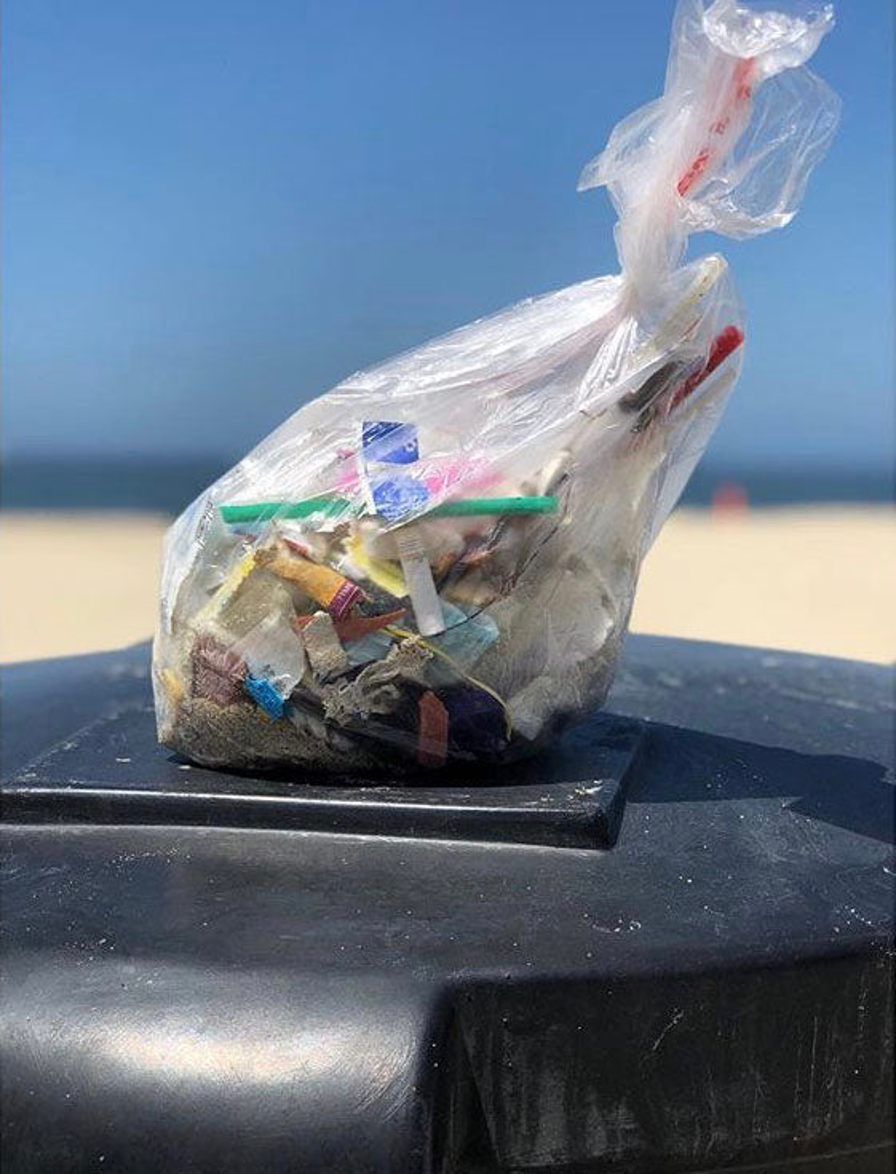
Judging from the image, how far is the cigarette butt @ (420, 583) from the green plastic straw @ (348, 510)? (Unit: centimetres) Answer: 3 centimetres.
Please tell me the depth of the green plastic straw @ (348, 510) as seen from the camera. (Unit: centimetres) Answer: 61 centimetres.
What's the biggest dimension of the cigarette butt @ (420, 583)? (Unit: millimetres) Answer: 33 millimetres.
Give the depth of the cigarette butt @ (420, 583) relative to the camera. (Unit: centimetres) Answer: 60 centimetres.
